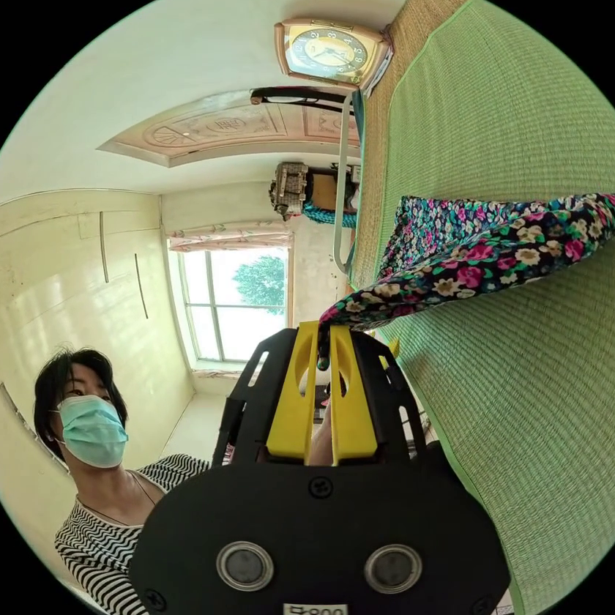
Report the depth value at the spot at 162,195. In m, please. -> It's about 2.69 metres away.
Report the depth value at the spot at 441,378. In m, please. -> It's about 0.26 metres away.
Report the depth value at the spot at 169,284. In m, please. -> It's about 3.27 metres away.
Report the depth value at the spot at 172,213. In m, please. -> It's about 2.81 metres away.
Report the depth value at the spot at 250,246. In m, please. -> It's about 2.87 metres away.
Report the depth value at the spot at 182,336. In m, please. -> It's about 3.55 metres away.
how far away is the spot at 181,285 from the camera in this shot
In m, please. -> Roughly 3.43 metres from the viewpoint.
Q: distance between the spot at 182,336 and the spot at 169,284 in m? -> My estimate is 1.01 metres.
